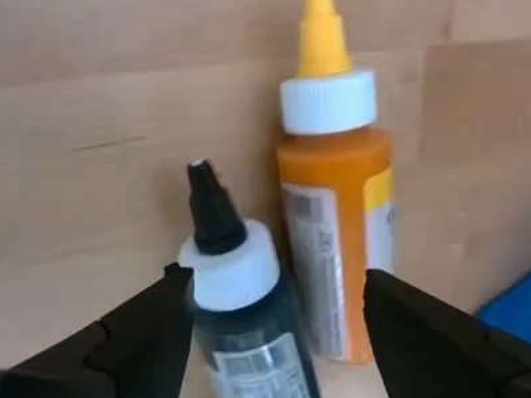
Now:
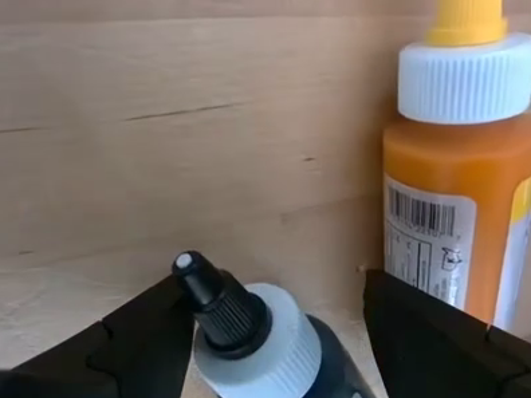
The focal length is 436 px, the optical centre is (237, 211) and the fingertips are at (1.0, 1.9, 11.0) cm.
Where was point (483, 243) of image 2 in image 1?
[346, 225]
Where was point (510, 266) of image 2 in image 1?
[375, 245]
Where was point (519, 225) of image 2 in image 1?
[379, 211]
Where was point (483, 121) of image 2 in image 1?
[339, 130]
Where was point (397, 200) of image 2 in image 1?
[288, 198]
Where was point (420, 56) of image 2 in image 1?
[291, 86]
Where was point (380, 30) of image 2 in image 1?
[268, 69]
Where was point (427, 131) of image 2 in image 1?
[303, 143]
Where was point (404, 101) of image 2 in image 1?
[285, 121]
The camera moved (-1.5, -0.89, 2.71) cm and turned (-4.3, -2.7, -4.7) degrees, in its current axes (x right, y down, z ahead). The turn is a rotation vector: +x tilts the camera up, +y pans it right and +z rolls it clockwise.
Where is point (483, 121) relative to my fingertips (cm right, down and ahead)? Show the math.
Match in image 1: (339, 130)
Lens distortion: small
Corrected for the turn = (339, 130) rotated by (4.3, 2.7, 4.7) degrees = (371, 104)
Disparity in x = 371 - 483 = -112 px
Pixels from centre = 371 - 237 = 134 px
Depth = (focal length × move right - pixels from centre × move ahead) / disparity = (436 × (-1.5) - 134 × 2.71) / (-112) = (-654 - 363.14) / (-112) = -1017.14 / (-112) = 9.1 cm
Right of the camera = (x - centre x) × depth / focal length = (483 - 237) × 9.1 / 436 = 5.1 cm
Down from the camera = (y - centre y) × depth / focal length = (121 - 211) × 9.1 / 436 = -1.9 cm
Offset = (right, down, depth) - fingertips = (5.1, -1.9, 9.1) - (1.0, 1.9, 11.0) = (4.1, -3.8, -1.9) cm
Between the fingers? no
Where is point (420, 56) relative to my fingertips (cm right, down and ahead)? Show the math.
Match in image 1: (291, 86)
Lens distortion: small
Corrected for the turn = (291, 86) rotated by (4.3, 2.7, 4.7) degrees = (325, 55)
Disparity in x = 325 - 420 = -95 px
Pixels from centre = 325 - 237 = 88 px
Depth = (focal length × move right - pixels from centre × move ahead) / disparity = (436 × (-1.5) - 88 × 2.71) / (-95) = (-654 - 238.48) / (-95) = -892.48 / (-95) = 9.4 cm
Right of the camera = (x - centre x) × depth / focal length = (420 - 237) × 9.4 / 436 = 3.9 cm
Down from the camera = (y - centre y) × depth / focal length = (56 - 211) × 9.4 / 436 = -3.3 cm
Offset = (right, down, depth) - fingertips = (3.9, -3.3, 9.4) - (1.0, 1.9, 11.0) = (2.9, -5.2, -1.6) cm
Between the fingers? no
